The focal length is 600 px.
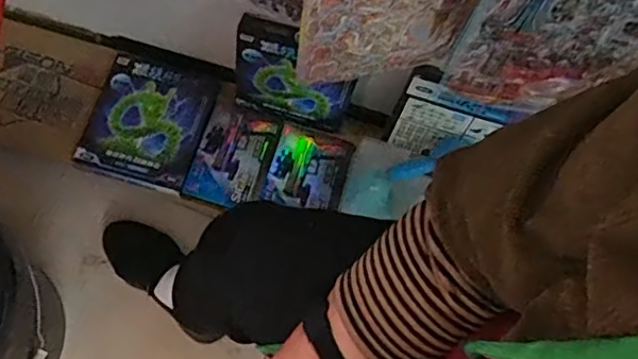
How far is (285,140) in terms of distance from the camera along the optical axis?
984mm

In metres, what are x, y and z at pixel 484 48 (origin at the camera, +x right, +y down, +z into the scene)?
(0.163, -0.133, 0.613)

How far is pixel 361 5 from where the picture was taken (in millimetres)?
574

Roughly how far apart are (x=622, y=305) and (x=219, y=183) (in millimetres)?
782

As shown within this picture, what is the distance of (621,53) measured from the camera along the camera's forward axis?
1.912 ft

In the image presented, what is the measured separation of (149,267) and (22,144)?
0.304 meters

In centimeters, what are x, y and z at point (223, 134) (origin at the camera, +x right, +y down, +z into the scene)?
(-15.8, -7.5, 96.6)

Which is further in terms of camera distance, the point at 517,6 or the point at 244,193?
the point at 244,193

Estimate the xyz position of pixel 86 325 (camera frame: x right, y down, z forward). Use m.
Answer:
(-0.377, 0.234, 0.954)

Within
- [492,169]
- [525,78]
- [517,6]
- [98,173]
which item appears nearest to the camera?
[492,169]

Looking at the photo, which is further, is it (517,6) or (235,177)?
(235,177)

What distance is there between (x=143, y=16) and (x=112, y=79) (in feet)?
0.398

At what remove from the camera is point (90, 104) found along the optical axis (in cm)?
99.8

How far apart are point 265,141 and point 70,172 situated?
33.7 centimetres

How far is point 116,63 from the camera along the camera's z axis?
0.998m

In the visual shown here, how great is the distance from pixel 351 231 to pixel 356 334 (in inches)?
6.63

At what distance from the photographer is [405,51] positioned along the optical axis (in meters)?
0.686

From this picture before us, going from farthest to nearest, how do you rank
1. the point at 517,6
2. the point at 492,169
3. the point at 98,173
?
the point at 98,173
the point at 517,6
the point at 492,169

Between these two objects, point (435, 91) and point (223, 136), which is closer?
point (435, 91)

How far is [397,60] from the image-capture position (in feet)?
2.286

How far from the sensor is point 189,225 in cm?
97.4

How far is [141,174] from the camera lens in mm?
938

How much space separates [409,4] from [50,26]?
71.5 centimetres
